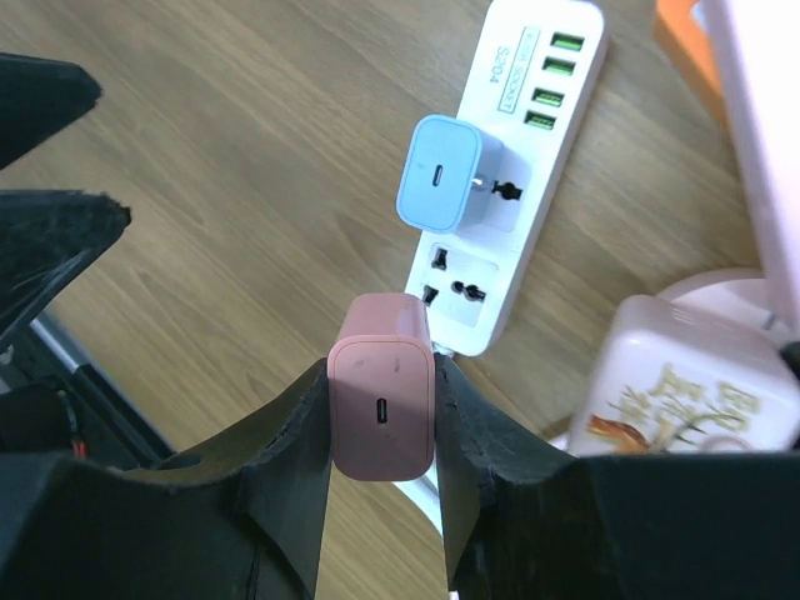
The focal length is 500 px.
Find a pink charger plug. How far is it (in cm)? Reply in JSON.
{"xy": [381, 368], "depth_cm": 12.3}
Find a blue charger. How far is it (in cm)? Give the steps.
Pixel: (454, 159)
Endpoints: (433, 231), (464, 122)
Apparent span = √((464 - 433)² + (231 - 122)²) = 113 px
Actual span ≈ 4.1 cm
Distance = focal length · actual span / apparent span = 500 · 4.1 / 113 = 18.1 cm
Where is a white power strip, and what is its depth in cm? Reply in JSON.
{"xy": [540, 53], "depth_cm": 19.8}
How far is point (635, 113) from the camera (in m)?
0.215
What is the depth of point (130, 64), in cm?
33.0
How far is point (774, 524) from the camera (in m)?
0.031
